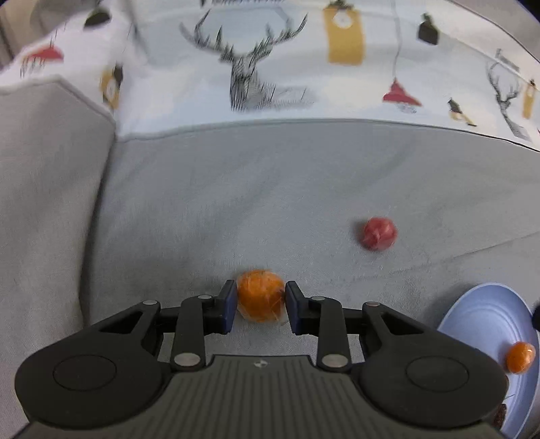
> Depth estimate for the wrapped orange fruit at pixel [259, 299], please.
I'd estimate 149 millimeters.
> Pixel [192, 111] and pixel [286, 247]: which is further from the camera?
That would be pixel [192, 111].
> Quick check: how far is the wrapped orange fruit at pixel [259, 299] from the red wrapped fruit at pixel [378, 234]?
Best guess: 123 millimeters.
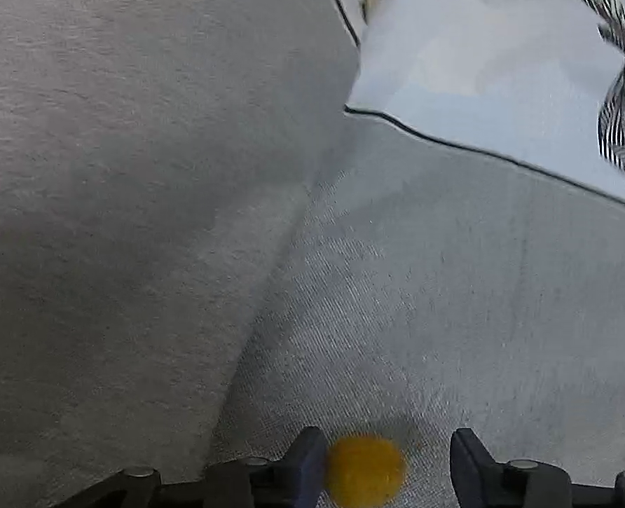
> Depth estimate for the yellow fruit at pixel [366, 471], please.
I'd estimate 170 millimeters.
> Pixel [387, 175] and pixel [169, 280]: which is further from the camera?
That would be pixel [387, 175].
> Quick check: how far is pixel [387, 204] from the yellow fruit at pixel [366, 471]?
Best guess: 134 millimeters.
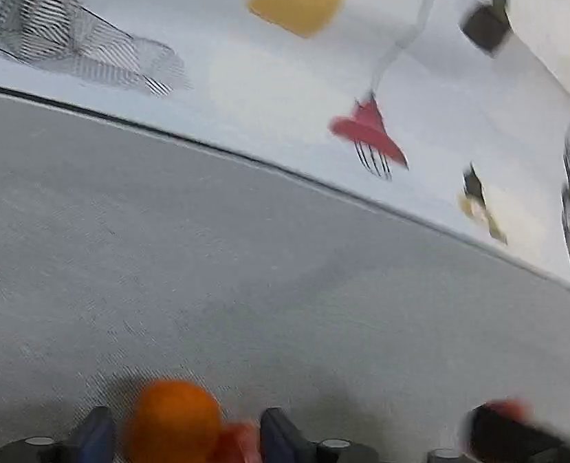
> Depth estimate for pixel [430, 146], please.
I'd estimate 444 millimeters.
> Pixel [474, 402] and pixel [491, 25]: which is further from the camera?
That would be pixel [491, 25].
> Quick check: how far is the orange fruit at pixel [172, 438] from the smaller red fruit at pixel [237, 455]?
Best guess: 23 millimeters.
